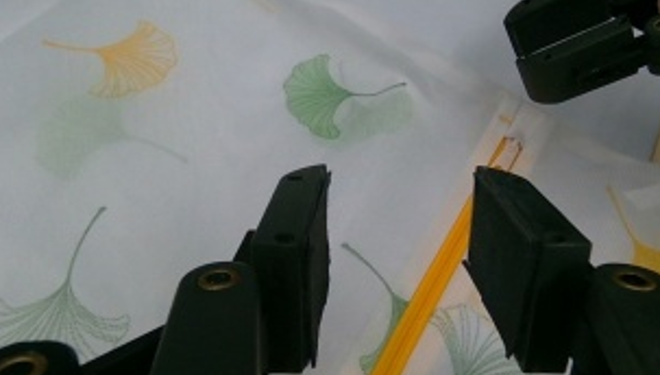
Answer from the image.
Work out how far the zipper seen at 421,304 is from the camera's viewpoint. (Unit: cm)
Depth: 19 cm.
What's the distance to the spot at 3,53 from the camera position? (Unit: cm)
Its depth is about 24 cm.
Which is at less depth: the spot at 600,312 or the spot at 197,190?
The spot at 600,312.
